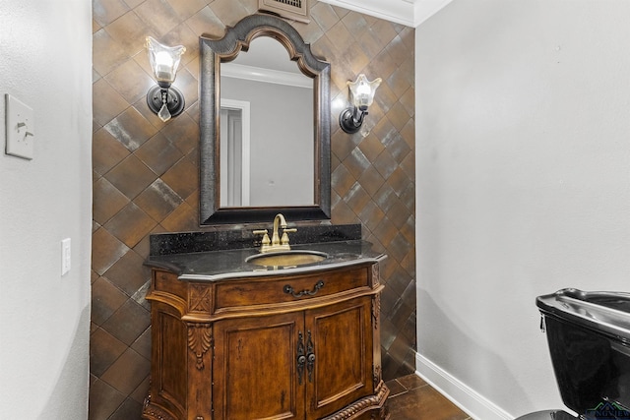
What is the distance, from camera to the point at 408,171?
2.45 metres

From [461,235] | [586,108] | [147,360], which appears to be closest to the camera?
[586,108]

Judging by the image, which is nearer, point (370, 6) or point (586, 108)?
point (586, 108)

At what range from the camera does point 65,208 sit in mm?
1214

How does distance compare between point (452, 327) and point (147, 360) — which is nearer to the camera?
point (147, 360)

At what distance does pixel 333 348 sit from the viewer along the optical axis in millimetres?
1574

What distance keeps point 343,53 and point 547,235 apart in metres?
1.63

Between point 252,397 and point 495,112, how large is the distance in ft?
6.23

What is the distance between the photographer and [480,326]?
1.94 meters

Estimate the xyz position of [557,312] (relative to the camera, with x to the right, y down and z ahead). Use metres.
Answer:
(0.76, 0.32, 1.04)

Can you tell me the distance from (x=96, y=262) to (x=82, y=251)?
20cm

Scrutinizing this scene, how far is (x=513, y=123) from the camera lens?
1743mm

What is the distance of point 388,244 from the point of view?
7.79 feet

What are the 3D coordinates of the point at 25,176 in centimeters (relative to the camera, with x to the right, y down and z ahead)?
(-73, -8, 84)

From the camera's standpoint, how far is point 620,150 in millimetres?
1311

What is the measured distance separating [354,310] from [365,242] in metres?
0.62

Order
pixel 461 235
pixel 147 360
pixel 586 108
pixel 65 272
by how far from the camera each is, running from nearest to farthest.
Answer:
1. pixel 65 272
2. pixel 586 108
3. pixel 147 360
4. pixel 461 235

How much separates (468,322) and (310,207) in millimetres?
1207

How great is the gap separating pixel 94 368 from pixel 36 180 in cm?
118

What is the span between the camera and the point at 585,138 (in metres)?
1.43

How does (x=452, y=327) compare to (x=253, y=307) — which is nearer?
(x=253, y=307)

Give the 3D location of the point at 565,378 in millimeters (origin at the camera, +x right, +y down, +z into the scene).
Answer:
(794, 533, 1047)

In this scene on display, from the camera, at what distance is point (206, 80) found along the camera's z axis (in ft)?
6.10
